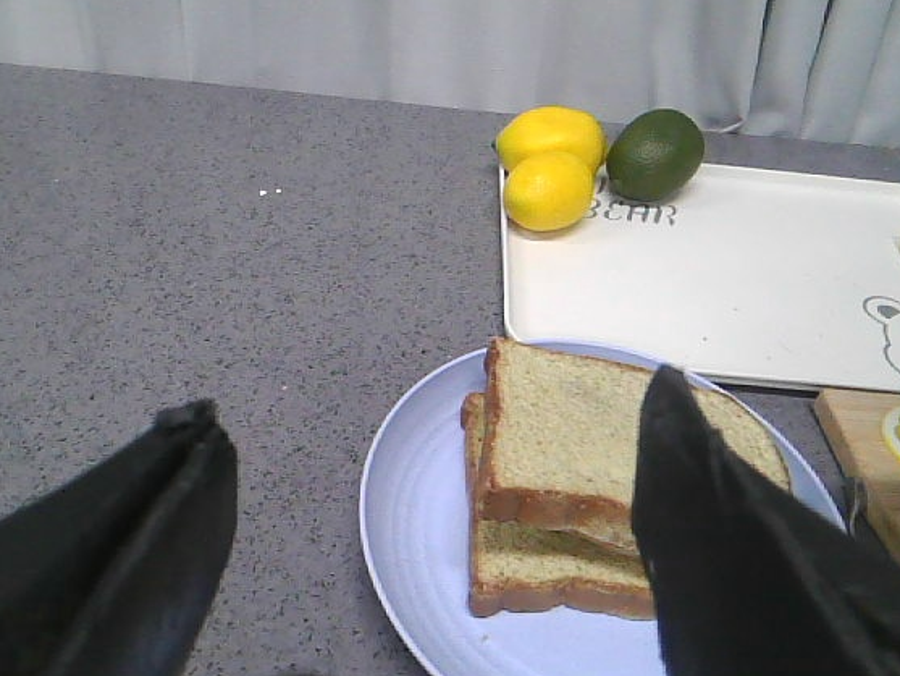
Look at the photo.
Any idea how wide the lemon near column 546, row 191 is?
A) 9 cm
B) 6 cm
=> B
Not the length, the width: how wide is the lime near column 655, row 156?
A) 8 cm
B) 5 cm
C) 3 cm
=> A
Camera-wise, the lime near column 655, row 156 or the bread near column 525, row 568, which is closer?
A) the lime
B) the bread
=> B
